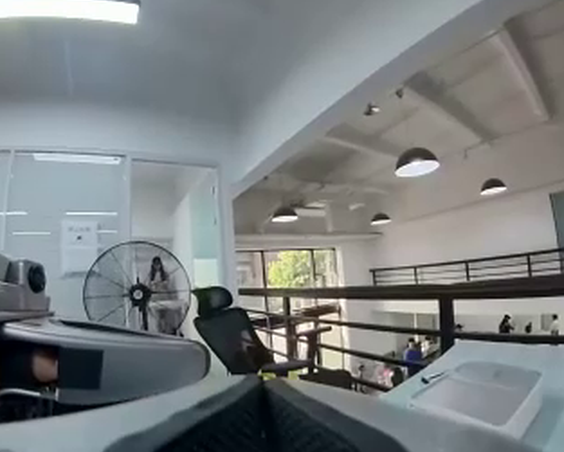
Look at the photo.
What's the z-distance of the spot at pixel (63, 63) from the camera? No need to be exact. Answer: 217 cm.
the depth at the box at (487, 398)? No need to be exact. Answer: 40 cm.
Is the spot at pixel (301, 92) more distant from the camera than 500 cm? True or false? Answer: False.
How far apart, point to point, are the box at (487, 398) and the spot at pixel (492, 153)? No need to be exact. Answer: 663 cm.
